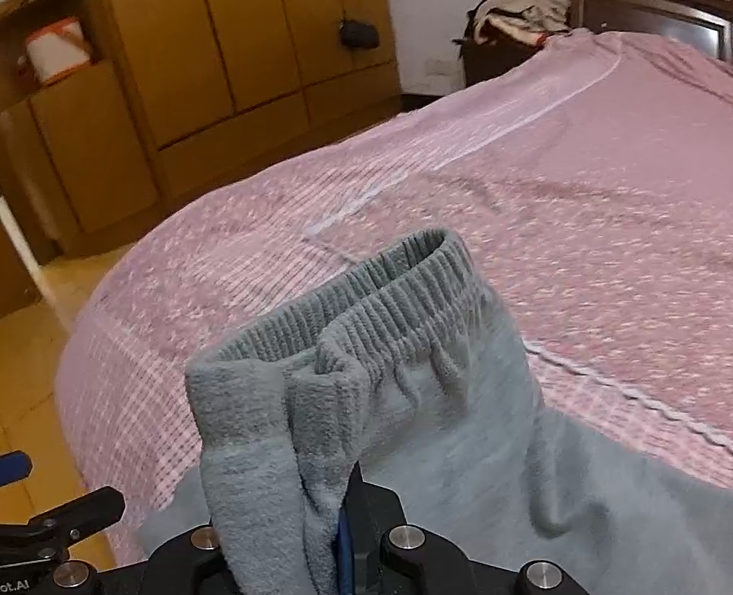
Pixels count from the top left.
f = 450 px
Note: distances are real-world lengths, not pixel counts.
Question: Could you work out the distance between the spot at column 177, row 401 and the spot at column 133, row 379?
Answer: 6.6 centimeters

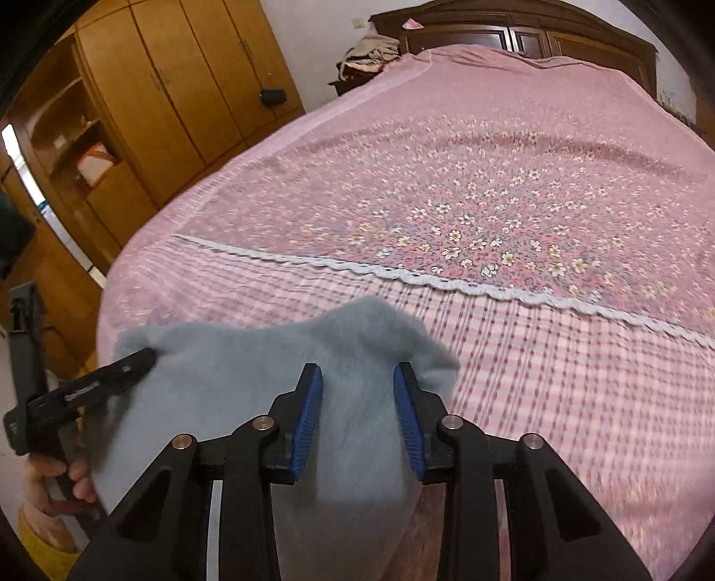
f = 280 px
Question: Could you work out the distance between the spot at column 307, row 94 and the spot at column 167, row 194?
Answer: 164.1 centimeters

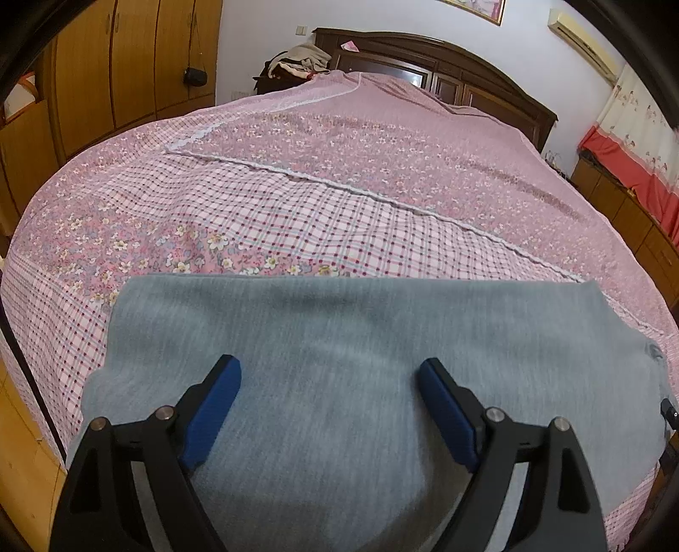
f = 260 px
Question: Could you work out the distance between the spot at column 220, row 384 and the spot at column 245, row 486?
Answer: 4.3 centimeters

